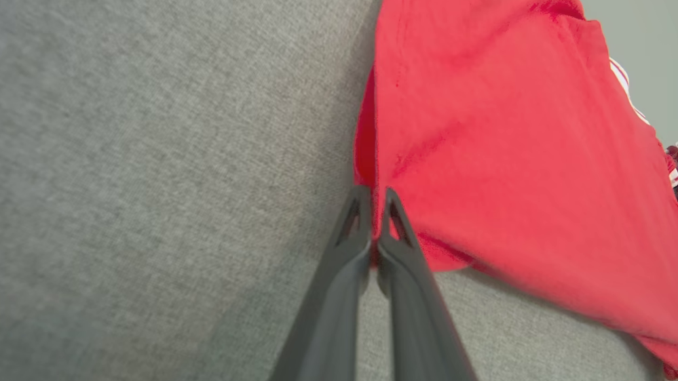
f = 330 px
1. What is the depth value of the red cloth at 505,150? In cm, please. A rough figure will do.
Approximately 16 centimetres.
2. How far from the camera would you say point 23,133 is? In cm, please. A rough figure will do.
Approximately 7 centimetres.
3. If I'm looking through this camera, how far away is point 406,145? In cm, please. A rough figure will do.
Approximately 12 centimetres.
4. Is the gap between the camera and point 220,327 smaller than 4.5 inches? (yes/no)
Yes.
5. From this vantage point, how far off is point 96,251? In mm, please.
Approximately 77 millimetres.
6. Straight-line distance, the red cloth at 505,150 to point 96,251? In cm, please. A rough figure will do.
Approximately 16 centimetres.
